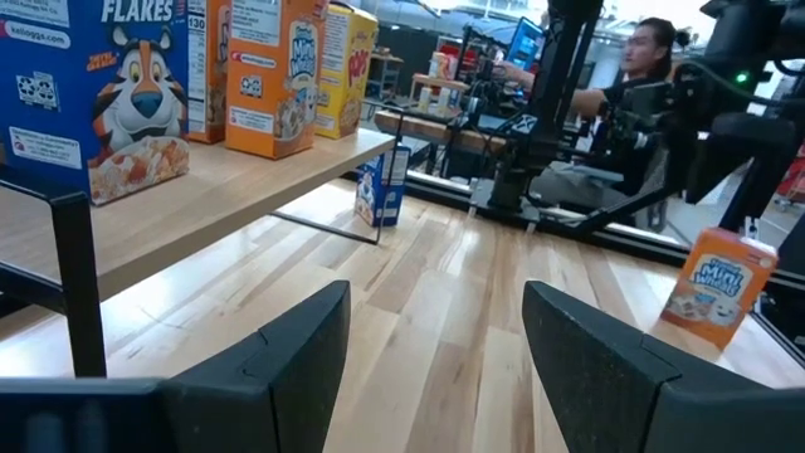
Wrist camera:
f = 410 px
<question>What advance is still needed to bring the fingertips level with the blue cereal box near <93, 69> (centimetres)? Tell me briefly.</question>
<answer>About 8.4 cm.</answer>
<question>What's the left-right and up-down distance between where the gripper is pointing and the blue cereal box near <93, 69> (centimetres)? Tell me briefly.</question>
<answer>Move 14.0 cm left and 6.1 cm up.</answer>
